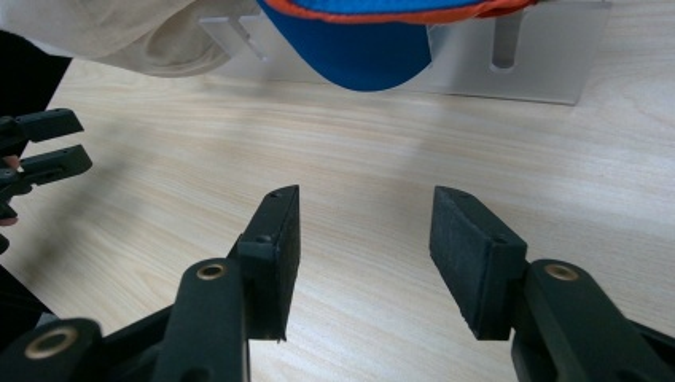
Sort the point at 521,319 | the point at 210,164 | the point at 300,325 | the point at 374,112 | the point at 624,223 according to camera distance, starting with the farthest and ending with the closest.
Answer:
the point at 210,164, the point at 374,112, the point at 300,325, the point at 624,223, the point at 521,319

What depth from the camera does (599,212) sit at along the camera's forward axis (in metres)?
0.154

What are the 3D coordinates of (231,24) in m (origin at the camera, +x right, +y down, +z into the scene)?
(-0.065, -0.103, 0.214)

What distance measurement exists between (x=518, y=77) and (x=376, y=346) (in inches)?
5.98

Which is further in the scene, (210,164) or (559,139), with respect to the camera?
(210,164)

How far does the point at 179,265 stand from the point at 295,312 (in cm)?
10.9

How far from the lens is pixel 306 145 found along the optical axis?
0.240 metres

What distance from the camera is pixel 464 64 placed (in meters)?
0.173

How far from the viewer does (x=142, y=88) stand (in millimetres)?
360

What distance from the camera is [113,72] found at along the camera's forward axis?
1.303 feet

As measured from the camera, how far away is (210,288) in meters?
0.063

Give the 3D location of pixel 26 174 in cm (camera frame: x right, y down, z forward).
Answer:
(-23.4, -1.2, 25.9)

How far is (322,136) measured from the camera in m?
0.236

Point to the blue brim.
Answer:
[357, 48]

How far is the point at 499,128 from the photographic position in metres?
0.185

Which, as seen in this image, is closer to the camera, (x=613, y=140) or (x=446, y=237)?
(x=446, y=237)

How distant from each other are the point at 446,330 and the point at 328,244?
0.262 feet

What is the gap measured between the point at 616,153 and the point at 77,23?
24.5 centimetres
